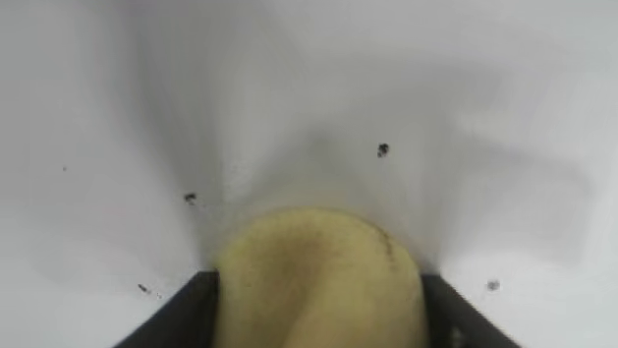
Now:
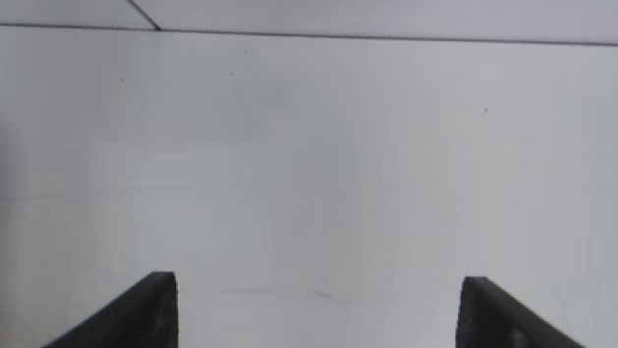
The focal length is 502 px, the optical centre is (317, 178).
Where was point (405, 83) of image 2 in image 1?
out of view
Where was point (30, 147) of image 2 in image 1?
out of view
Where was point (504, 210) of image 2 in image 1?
out of view
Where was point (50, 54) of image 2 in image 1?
out of view
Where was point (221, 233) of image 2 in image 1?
out of view
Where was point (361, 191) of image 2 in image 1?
out of view
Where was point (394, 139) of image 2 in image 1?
out of view
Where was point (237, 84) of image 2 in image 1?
out of view
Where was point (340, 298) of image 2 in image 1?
out of view
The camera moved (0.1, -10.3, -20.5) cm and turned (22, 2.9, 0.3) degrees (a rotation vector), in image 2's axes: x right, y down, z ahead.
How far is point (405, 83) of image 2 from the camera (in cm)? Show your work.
In image 1: out of view, so can't triangulate
Depth by eye ≈ 32.2 cm
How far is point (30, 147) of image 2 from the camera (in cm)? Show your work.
In image 1: out of view, so can't triangulate
Depth by eye ≈ 32.2 cm
